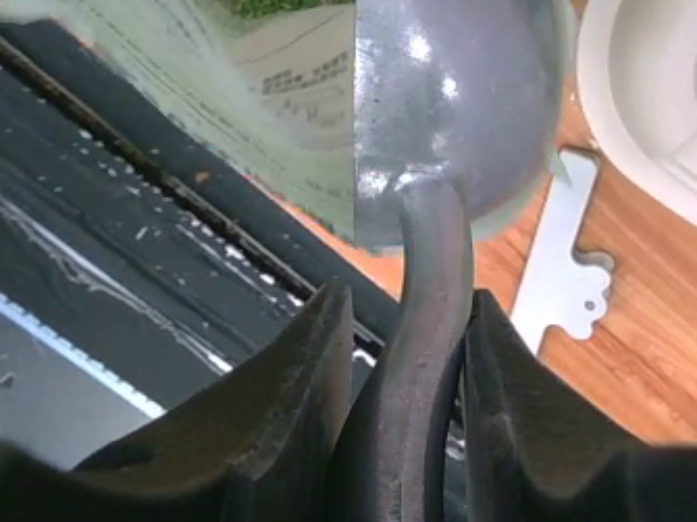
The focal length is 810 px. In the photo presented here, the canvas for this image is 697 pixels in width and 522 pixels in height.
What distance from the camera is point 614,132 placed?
29.6cm

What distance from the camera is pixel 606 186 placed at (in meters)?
0.397

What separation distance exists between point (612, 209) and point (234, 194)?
19.9 centimetres

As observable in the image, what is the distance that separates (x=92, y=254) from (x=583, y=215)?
267mm

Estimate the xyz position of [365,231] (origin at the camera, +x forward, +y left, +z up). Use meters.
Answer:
(0.146, -0.003, 0.005)

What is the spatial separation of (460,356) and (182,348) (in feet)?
1.261

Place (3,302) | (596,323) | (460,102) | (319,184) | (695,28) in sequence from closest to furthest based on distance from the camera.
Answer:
(460,102) → (319,184) → (695,28) → (596,323) → (3,302)

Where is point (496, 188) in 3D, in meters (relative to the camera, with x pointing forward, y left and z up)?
(0.147, -0.027, 0.013)

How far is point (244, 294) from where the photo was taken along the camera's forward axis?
1.523 feet

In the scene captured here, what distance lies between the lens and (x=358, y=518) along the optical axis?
102mm

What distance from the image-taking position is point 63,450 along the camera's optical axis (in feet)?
1.781

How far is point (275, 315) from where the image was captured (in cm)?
46.8

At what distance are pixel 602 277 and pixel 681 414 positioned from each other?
0.120 m

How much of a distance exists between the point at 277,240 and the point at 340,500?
0.347 meters

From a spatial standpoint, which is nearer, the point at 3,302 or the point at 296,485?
the point at 296,485

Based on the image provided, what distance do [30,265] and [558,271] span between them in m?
0.291

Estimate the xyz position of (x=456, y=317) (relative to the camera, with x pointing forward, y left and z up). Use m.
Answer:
(0.123, -0.017, -0.008)

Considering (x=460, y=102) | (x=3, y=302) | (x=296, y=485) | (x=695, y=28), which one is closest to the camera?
(x=296, y=485)

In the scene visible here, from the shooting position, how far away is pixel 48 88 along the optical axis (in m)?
0.428

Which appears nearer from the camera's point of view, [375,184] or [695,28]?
[375,184]

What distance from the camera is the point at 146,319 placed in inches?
18.88

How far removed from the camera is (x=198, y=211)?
44.8 centimetres
